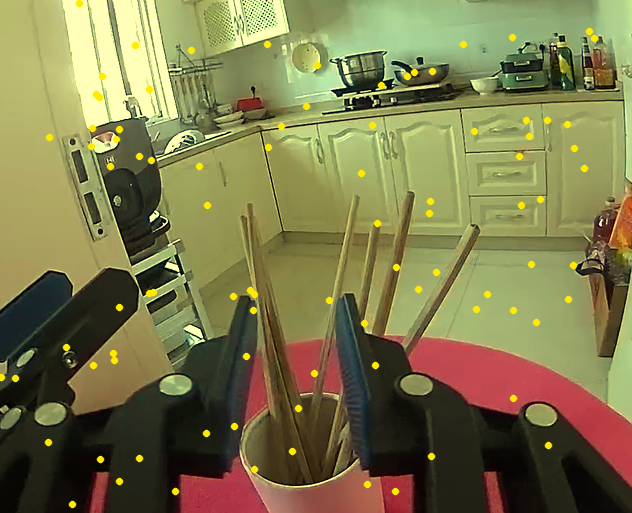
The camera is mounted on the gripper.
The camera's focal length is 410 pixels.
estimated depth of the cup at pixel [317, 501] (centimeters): 20.4
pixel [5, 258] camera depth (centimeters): 36.5
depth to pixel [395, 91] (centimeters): 193.3
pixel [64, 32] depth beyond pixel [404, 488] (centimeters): 11.4
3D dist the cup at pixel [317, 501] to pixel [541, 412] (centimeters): 17.4
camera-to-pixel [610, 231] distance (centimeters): 138.4
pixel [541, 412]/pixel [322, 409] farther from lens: pixel [322, 409]
